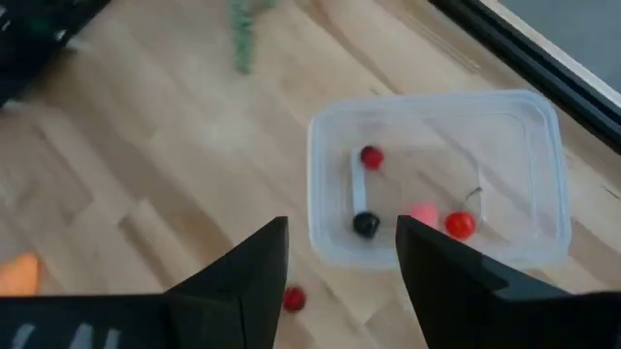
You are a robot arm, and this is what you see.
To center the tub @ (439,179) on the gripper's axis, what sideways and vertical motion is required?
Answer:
Right 0.106 m, down 0.053 m.
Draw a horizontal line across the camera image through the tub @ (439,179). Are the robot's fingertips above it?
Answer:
No.
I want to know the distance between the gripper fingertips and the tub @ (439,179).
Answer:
About 0.219 m.
